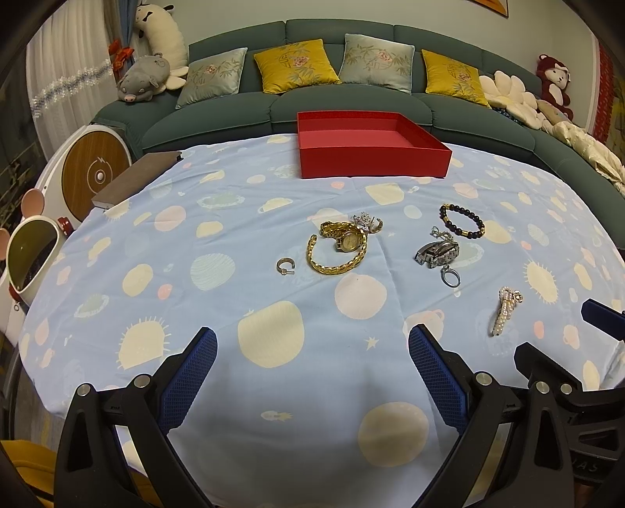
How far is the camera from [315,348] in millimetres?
172

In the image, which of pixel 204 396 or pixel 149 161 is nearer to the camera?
pixel 204 396

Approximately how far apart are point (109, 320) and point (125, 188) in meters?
0.315

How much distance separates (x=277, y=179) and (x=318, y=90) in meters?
0.892

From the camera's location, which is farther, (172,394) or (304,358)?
(304,358)

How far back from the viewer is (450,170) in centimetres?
35.6

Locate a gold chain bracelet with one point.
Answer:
(338, 260)

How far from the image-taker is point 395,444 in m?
0.119

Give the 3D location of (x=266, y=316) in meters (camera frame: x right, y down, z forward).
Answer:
(-0.037, 0.042, 0.184)

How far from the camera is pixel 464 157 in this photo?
403mm

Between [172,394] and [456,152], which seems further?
[456,152]

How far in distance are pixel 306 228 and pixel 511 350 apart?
242mm

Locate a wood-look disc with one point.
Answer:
(94, 172)

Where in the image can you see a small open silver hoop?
(285, 267)

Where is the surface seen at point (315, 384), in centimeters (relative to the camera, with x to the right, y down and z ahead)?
(0.1, 8.5, 15.3)

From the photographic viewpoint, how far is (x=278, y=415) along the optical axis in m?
0.139

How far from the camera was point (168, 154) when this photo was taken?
0.449m

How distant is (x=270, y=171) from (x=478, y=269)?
1.057ft

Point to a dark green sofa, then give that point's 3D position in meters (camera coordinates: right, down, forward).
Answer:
[219,117], at (-0.412, -0.630, 0.860)

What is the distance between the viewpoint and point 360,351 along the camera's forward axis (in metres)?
0.168

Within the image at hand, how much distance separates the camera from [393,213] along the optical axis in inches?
10.80
